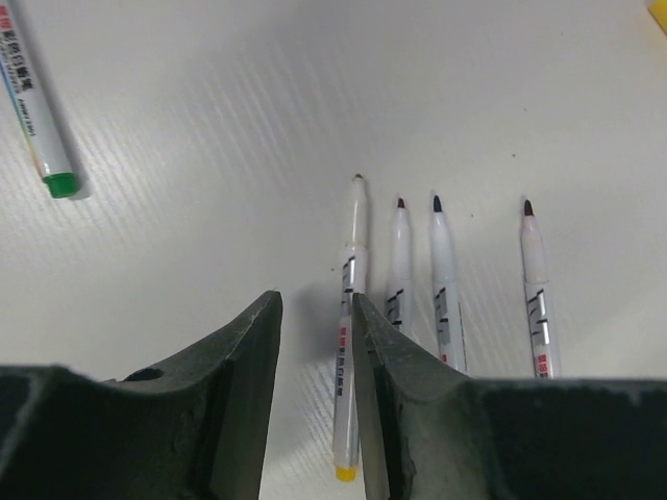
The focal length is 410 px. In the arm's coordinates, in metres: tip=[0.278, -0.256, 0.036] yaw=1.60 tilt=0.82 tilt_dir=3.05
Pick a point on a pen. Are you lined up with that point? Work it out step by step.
Pen: pixel (355, 254)
Spot straight below the gripper: (329, 294)
Error right in the image ≈ 0.010 m
Error up in the image ≈ 0.017 m
Image right, in the arm's axes = (cos(yaw), sin(yaw)) = (cos(1.60), sin(1.60)) = (-0.029, 1.000)
Image up, in the arm's axes = (-sin(yaw), cos(yaw)) = (-1.000, -0.029)
Move = error right * image right + error up * image up = 0.010 * (-0.029, 1.000) + 0.017 * (-1.000, -0.029) = (-0.017, 0.010) m
Goal = tip + move = (0.278, -0.256) + (-0.017, 0.010) = (0.261, -0.246) m
Length of the move = sqrt((-0.017)^2 + 0.010^2) = 0.01972 m
Lined up (within 0.02 m)? 0.01972 < 0.02, so yes
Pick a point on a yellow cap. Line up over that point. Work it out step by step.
Yellow cap: pixel (346, 474)
Spot straight below the gripper: (329, 294)
Error right in the image ≈ 0.007 m
Error up in the image ≈ -0.078 m
Image right, in the arm's axes = (cos(yaw), sin(yaw)) = (cos(1.60), sin(1.60)) = (-0.029, 1.000)
Image up, in the arm's axes = (-sin(yaw), cos(yaw)) = (-1.000, -0.029)
Move = error right * image right + error up * image up = 0.007 * (-0.029, 1.000) + (-0.078) * (-1.000, -0.029) = (0.078, 0.009) m
Goal = tip + move = (0.278, -0.256) + (0.078, 0.009) = (0.356, -0.247) m
Length of the move = sqrt(0.078^2 + 0.009^2) = 0.079 m
Already lined up (within 0.02 m)? 0.079 >= 0.02, so no
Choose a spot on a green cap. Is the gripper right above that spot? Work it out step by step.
Green cap: pixel (64, 184)
Spot straight below the gripper: (329, 294)
Error right in the image ≈ -0.101 m
Error up in the image ≈ 0.045 m
Image right, in the arm's axes = (cos(yaw), sin(yaw)) = (cos(1.60), sin(1.60)) = (-0.029, 1.000)
Image up, in the arm's axes = (-sin(yaw), cos(yaw)) = (-1.000, -0.029)
Move = error right * image right + error up * image up = -0.101 * (-0.029, 1.000) + 0.045 * (-1.000, -0.029) = (-0.042, -0.102) m
Goal = tip + move = (0.278, -0.256) + (-0.042, -0.102) = (0.236, -0.358) m
Length of the move = sqrt((-0.042)^2 + (-0.102)^2) = 0.110 m
Lined up (within 0.02 m)? 0.110 >= 0.02, so no
